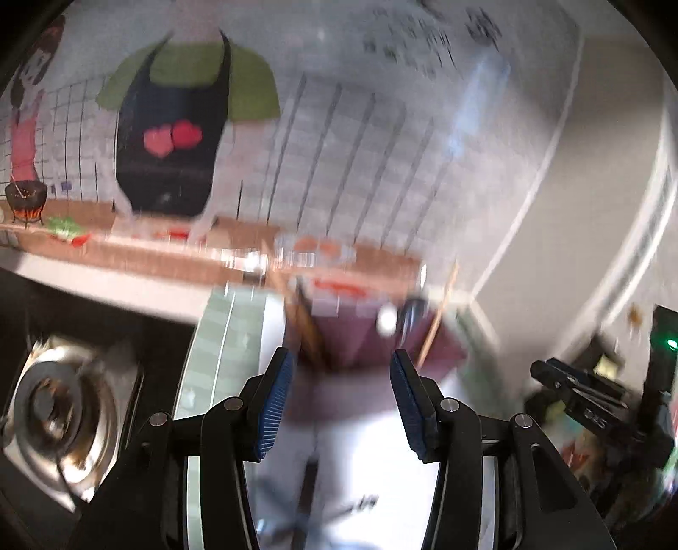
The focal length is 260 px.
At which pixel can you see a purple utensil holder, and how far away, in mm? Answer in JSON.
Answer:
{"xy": [373, 339], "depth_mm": 273}

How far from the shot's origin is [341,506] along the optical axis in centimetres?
18.6

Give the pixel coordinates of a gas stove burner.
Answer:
[55, 406]

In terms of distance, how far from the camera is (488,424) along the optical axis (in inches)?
2.61

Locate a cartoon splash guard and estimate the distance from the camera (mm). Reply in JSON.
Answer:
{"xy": [178, 127], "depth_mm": 224}

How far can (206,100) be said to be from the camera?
0.212 m

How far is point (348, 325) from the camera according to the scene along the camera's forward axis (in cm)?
26.7

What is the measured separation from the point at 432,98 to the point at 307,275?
300 millimetres

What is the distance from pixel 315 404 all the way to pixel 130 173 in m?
0.367

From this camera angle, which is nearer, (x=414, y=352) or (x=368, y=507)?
(x=368, y=507)

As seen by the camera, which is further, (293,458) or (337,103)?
(337,103)

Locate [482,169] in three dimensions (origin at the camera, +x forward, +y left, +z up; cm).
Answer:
(30.8, -20.5, 16.8)

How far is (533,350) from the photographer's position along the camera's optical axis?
12.14 inches

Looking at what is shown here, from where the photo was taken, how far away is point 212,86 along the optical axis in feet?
0.666

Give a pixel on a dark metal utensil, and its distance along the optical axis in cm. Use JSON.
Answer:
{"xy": [409, 313], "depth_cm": 27.3}

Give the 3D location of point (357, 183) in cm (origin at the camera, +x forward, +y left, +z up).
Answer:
(31.0, -2.2, 12.9)

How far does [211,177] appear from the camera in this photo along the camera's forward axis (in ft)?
0.903

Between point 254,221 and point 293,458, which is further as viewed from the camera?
point 254,221

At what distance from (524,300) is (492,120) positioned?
27.9 centimetres

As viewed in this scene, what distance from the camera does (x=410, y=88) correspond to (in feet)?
0.768

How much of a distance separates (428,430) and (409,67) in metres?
0.339
